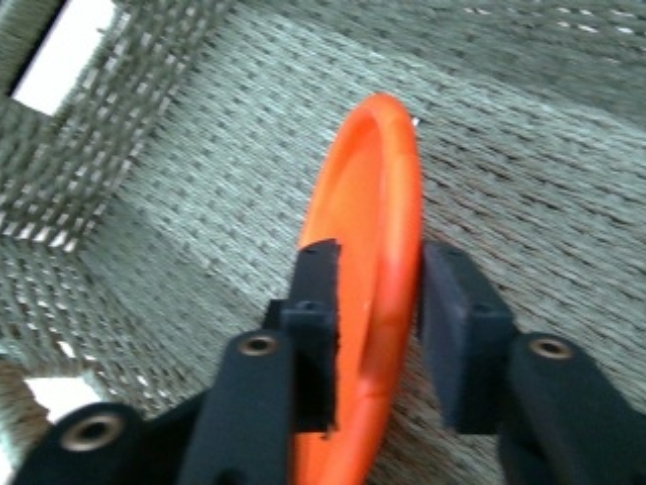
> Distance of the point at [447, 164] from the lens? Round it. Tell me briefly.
Roughly 22 cm from the viewpoint.
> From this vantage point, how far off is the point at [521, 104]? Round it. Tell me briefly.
Maybe 21 cm.
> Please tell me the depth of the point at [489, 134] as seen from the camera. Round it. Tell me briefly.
Its depth is about 21 cm.
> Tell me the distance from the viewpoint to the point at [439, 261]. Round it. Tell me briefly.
Roughly 9 cm from the viewpoint.
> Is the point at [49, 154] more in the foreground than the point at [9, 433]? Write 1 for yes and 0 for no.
0
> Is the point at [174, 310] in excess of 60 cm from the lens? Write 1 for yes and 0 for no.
0
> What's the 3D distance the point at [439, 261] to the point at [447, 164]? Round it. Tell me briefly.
They're about 14 cm apart.
